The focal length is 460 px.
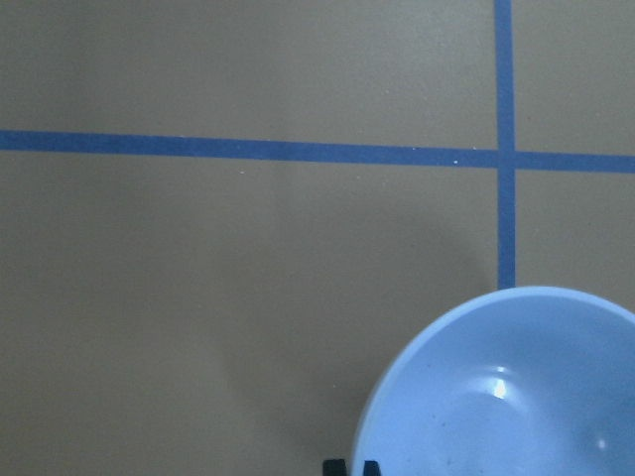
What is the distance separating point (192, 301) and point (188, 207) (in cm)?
4.7

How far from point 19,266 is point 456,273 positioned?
21.7 cm

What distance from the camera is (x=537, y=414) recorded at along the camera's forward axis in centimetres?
21.1

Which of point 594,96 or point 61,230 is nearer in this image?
point 61,230

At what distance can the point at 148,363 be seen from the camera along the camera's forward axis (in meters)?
0.223

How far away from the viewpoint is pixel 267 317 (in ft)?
0.756

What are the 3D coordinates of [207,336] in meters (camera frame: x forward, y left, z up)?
(0.227, 0.054, -0.048)

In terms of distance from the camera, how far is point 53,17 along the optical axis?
227 millimetres

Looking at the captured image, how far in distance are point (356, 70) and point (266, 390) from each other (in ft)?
0.558

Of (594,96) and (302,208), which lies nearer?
(302,208)

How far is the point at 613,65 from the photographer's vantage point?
10.12 inches

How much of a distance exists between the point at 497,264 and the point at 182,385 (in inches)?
6.80

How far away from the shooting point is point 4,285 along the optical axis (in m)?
0.218

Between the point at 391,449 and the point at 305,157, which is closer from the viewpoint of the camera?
the point at 391,449

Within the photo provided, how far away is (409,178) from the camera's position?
0.793 ft

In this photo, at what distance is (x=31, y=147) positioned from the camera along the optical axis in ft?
0.729

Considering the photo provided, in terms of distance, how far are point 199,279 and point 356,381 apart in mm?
94

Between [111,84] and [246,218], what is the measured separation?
0.308ft

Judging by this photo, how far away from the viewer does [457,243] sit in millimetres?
243

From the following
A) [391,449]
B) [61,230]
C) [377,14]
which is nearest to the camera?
[391,449]

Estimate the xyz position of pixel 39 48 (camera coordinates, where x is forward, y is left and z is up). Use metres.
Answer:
(0.225, 0.137, 0.095)

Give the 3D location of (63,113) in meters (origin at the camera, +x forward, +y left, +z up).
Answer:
(0.225, 0.124, 0.062)

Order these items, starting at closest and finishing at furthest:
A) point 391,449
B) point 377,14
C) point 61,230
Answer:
point 391,449 → point 61,230 → point 377,14
